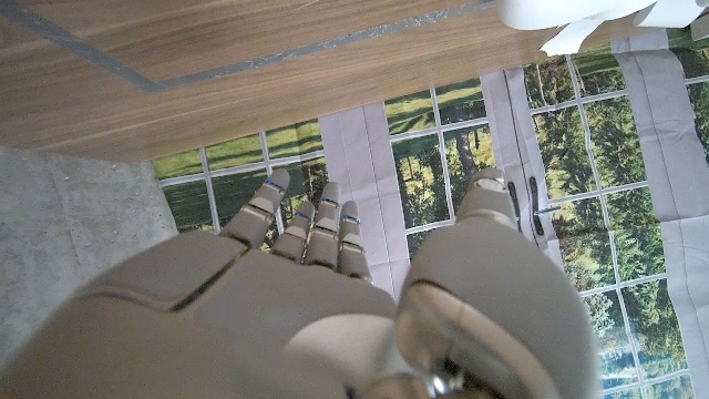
- For this image, determine the depth of the spot at pixel (598, 162).
- 56.2 cm
- i need the depth for the spot at pixel (233, 152)
- 52.9 cm
- i need the depth for the spot at pixel (563, 210)
- 55.8 cm
- Please tell me the depth of the spot at pixel (641, 197) as seen from the camera.
- 55.8 cm
- What's the z-distance of the spot at pixel (428, 118) from the camera?
- 56.0 cm
